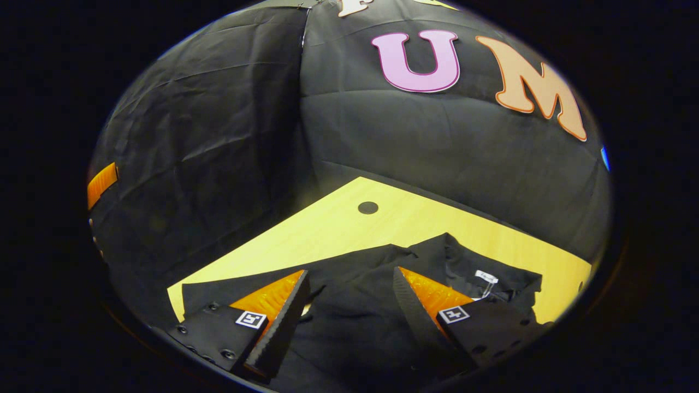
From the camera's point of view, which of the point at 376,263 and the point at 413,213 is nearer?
the point at 376,263

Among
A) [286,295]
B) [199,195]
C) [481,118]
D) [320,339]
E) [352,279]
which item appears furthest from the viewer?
[199,195]

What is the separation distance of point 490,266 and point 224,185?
841 millimetres

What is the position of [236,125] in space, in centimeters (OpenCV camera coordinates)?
(-41.5, -37.9, 51.3)

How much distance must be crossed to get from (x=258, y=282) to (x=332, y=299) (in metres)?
0.141

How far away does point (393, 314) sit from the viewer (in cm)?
21.0

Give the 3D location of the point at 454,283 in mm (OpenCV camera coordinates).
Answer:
(185, 136, 246)

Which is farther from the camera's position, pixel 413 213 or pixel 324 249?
pixel 413 213

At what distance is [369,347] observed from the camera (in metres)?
0.170

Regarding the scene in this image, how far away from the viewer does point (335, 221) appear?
1.430 ft

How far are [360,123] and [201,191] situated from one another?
2.160ft

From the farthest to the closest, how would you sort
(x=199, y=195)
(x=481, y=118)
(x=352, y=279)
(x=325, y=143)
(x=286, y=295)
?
(x=325, y=143), (x=199, y=195), (x=481, y=118), (x=352, y=279), (x=286, y=295)

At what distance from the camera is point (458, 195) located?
0.481 meters

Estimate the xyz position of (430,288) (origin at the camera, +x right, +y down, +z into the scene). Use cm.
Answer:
(5.8, 5.8, 10.3)

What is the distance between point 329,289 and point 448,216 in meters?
0.346

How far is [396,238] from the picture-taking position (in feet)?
1.206

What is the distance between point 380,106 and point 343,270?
58.0 cm

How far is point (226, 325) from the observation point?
0.053 meters

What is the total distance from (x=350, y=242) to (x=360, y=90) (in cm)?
57.5

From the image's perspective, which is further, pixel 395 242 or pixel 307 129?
pixel 307 129

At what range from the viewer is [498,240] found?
303 millimetres

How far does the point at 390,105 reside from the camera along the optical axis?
1.596 ft

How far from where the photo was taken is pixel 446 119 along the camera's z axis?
0.389m
